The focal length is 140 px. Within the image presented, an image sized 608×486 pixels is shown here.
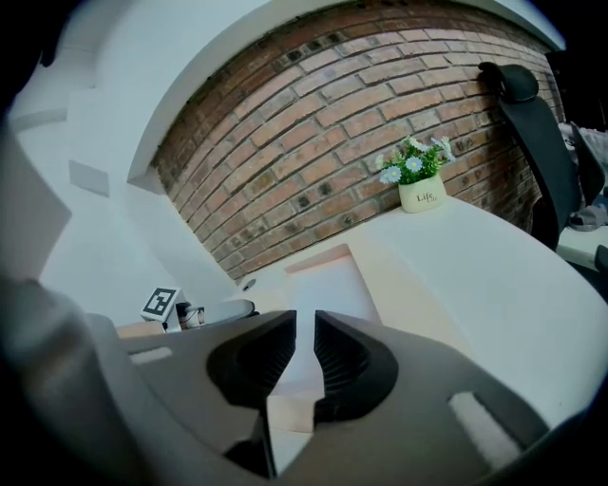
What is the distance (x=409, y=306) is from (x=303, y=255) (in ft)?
0.83

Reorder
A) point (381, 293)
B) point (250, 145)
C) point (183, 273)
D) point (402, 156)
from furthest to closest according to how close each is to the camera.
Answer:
point (183, 273)
point (250, 145)
point (402, 156)
point (381, 293)

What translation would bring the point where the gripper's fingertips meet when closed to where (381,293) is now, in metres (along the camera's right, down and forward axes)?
(0.089, 0.005, 0.035)

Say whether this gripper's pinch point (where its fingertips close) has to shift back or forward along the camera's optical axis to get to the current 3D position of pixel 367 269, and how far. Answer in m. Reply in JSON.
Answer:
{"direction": "forward", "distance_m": 0.079}

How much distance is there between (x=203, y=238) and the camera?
56.5 centimetres

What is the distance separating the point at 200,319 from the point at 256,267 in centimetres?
42.3

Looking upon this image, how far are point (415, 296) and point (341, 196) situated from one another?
35.2cm

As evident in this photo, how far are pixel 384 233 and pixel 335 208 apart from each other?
0.17 meters

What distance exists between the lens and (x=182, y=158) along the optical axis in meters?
0.41

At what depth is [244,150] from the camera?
386 millimetres

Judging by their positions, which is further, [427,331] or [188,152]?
[188,152]

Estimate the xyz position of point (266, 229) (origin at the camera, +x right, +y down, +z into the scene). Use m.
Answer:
(-0.140, -0.041, 0.499)

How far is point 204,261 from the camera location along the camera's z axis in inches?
22.47

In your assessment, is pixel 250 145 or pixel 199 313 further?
pixel 250 145

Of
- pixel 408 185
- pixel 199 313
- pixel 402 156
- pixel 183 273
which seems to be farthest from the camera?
pixel 183 273

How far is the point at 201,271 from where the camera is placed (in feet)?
1.78

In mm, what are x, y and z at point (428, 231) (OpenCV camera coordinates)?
(253, -20, 242)

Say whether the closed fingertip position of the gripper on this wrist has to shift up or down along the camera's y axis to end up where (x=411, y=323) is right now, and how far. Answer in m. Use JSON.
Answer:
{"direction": "down", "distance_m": 0.019}

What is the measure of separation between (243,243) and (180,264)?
287 millimetres

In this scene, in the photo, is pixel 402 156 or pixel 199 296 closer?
pixel 402 156

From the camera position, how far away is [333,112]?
0.31m

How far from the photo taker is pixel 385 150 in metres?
0.33

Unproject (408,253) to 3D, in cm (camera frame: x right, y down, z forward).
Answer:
(19.1, 2.4, 23.3)

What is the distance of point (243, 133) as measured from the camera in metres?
0.36

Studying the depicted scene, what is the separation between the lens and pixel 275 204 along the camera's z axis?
45.4 cm

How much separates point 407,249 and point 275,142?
432mm

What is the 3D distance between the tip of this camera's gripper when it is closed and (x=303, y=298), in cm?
20.4
